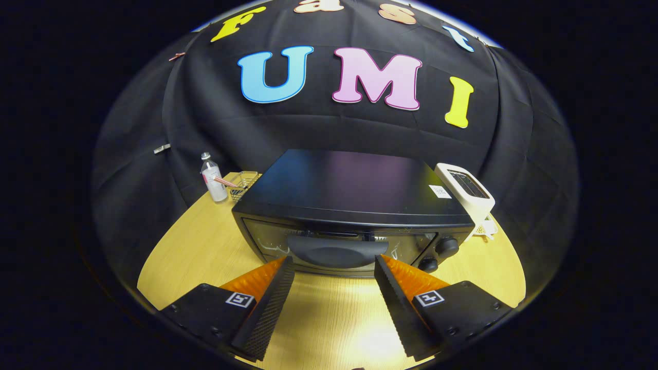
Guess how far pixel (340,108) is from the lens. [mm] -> Around 608 mm
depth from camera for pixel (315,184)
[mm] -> Around 233 mm
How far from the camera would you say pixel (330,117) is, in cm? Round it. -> Around 63 cm
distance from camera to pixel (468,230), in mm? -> Around 166 mm
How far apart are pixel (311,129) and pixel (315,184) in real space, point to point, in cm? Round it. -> Around 52 cm
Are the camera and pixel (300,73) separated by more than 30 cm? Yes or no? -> Yes
